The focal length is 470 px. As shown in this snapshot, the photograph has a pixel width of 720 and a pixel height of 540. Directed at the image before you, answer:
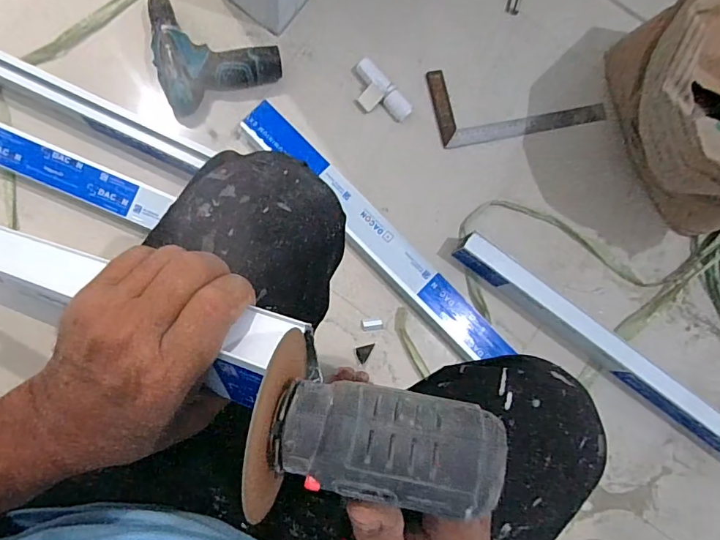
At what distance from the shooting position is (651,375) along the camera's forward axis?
79.2 cm

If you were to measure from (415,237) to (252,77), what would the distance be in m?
0.361

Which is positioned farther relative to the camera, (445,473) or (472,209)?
(472,209)

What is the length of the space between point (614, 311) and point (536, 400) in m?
0.567

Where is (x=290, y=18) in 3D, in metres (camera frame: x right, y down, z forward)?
(-0.117, -0.409, 0.807)

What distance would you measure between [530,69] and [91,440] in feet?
2.915

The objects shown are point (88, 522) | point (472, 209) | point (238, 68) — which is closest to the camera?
point (88, 522)

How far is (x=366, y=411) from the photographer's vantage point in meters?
0.201

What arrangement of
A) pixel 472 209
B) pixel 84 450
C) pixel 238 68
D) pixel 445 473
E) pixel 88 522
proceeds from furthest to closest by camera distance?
pixel 472 209
pixel 238 68
pixel 88 522
pixel 84 450
pixel 445 473

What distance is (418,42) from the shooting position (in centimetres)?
85.4

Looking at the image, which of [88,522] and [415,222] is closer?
[88,522]

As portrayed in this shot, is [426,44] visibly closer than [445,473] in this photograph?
No

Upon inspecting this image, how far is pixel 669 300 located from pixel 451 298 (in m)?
0.401

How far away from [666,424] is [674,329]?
0.539 ft

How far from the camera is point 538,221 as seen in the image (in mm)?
824

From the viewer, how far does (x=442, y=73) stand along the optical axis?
84.2cm

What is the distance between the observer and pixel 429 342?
0.771 metres

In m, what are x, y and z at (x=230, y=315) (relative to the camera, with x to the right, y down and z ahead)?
(-0.067, 0.024, 0.237)

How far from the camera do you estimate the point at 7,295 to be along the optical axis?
1.179 ft

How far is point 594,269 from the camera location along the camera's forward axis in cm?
83.2

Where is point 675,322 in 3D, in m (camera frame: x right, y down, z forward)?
(0.547, 0.096, 0.862)

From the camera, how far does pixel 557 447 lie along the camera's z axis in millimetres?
345

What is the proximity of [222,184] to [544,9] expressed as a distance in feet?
2.587
